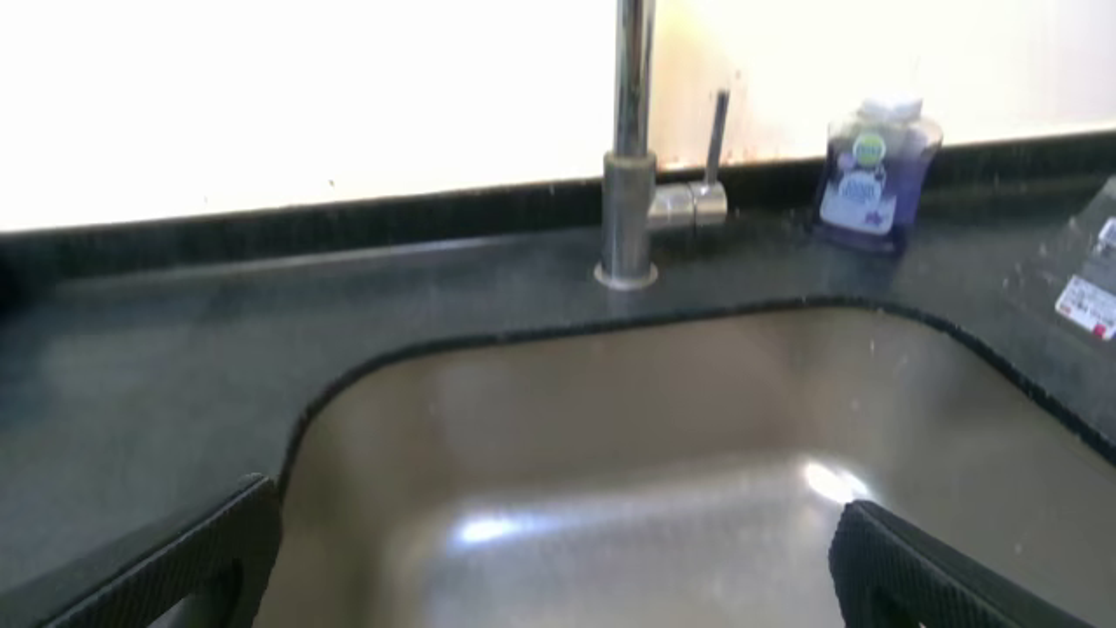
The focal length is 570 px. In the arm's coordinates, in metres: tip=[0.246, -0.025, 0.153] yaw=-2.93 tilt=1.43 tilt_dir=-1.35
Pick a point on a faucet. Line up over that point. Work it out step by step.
Faucet: at (646, 208)
Where the gripper would land: below the picture
Gap right in the picture: about 0.051 m
Gap up in the picture: about 0.323 m
Picture right, in the arm's axes = (cos(yaw), sin(yaw)) = (cos(-2.93), sin(-2.93)) = (-0.978, -0.210)
Picture up, in the arm's axes = (-sin(yaw), cos(yaw)) = (0.210, -0.978)
Move = gap right * picture right + gap up * picture up = 0.051 * (-0.978, -0.210) + 0.323 * (0.210, -0.978) = (0.018, -0.327) m
Goal = tip + move = (0.246, -0.025) + (0.018, -0.327) = (0.264, -0.352) m
Length of the move = sqrt(0.018^2 + (-0.327)^2) = 0.327 m
Lined up to begin with (within 0.02 m)? 0.327 >= 0.02, so no
